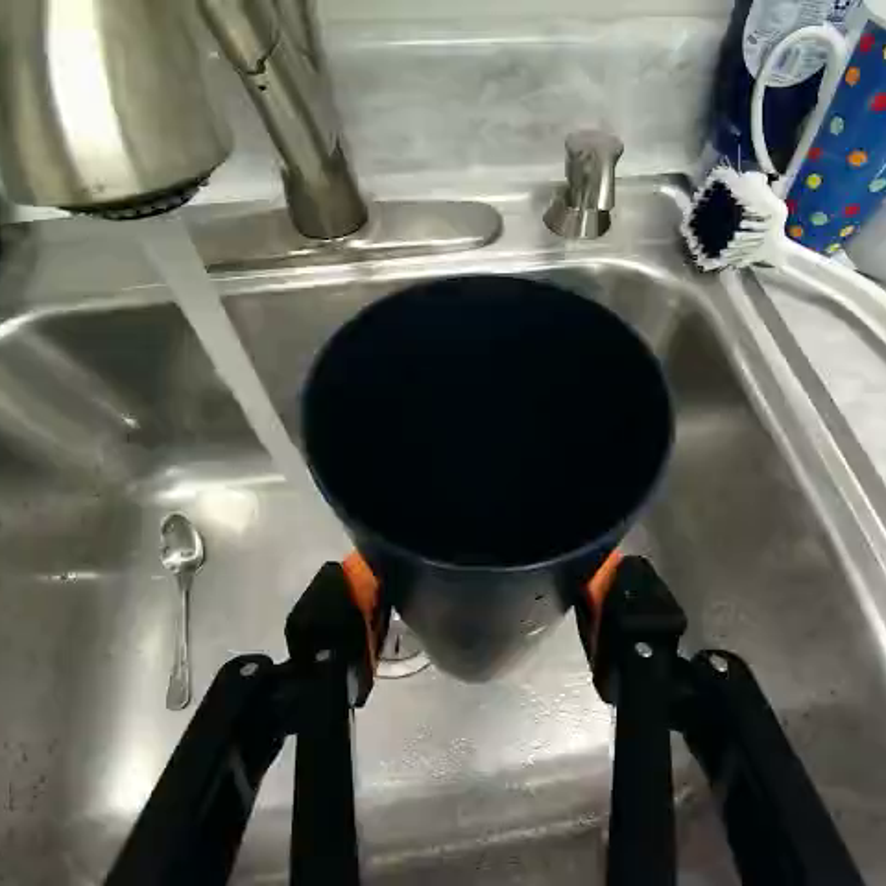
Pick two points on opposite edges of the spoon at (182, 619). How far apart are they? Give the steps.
True size ≈ 17.2 cm
Endpoints: (182, 514), (182, 707)
Apparent size = 707 - 514 = 193 px
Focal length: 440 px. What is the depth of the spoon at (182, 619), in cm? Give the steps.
Distance from the camera = focal length · true size / apparent size = 440 · 17.2 / 193 = 39.2 cm
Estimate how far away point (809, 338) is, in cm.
30.9
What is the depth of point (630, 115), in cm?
36.9
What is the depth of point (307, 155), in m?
0.26
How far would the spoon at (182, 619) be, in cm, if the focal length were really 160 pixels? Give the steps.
Distance from the camera = focal length · true size / apparent size = 160 · 17.2 / 193 = 14.3 cm
